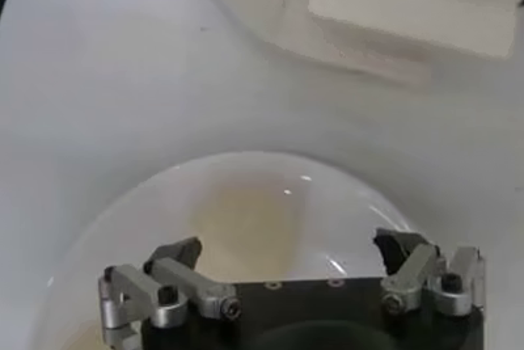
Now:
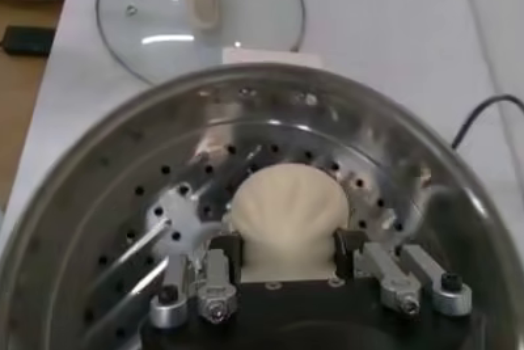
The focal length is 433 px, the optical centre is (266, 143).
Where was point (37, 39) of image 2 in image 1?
out of view
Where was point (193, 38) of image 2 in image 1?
out of view
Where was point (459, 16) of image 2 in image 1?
out of view
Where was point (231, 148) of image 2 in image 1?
out of view
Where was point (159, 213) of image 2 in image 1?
out of view
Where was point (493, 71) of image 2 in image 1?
out of view
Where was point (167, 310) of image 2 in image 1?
on the gripper
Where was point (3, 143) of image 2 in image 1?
out of view
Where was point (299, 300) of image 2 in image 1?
on the gripper
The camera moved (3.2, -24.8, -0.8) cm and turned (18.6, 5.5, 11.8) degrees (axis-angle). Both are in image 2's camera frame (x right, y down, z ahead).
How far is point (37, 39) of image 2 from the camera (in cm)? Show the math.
In image 1: out of view, so can't triangulate
Depth by eye: about 137.2 cm
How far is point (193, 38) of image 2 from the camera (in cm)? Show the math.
In image 1: out of view, so can't triangulate
Depth by eye: about 56.3 cm
